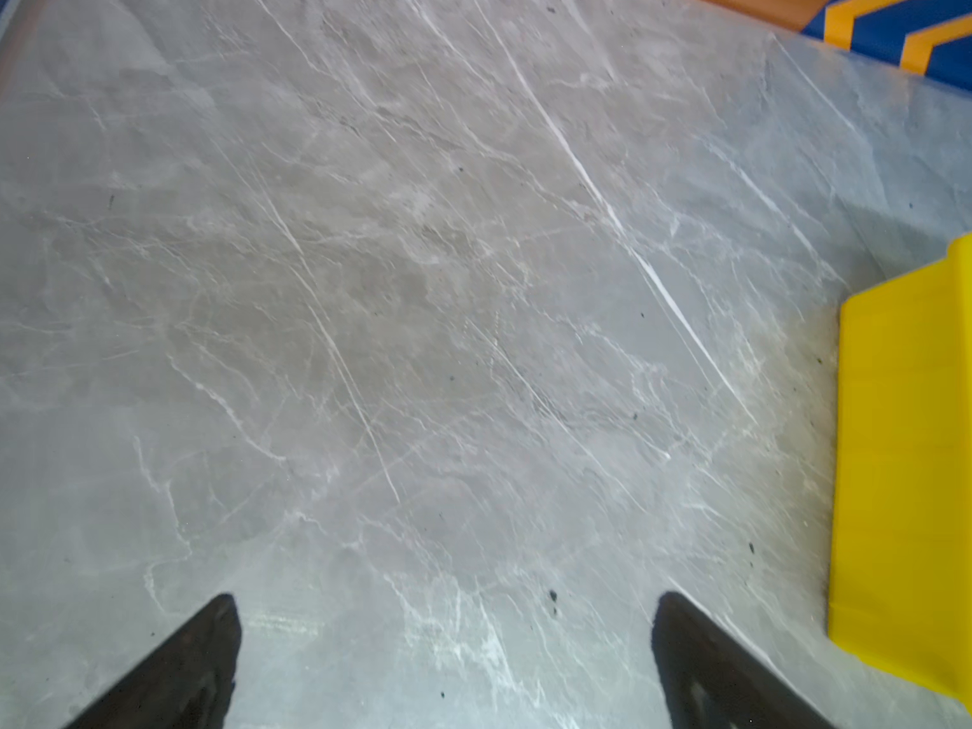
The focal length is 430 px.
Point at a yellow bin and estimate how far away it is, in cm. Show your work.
Location: (955, 483)
Edges: (951, 243), (951, 695)
Size in pixels = 695 - 243 = 452 px
Actual size ≈ 22.1 cm
Depth = focal length * actual size / size in pixels = 430 * 22.1 / 452 = 21.0 cm
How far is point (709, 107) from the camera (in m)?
0.34
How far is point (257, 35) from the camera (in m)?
0.29
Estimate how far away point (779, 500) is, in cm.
27.3
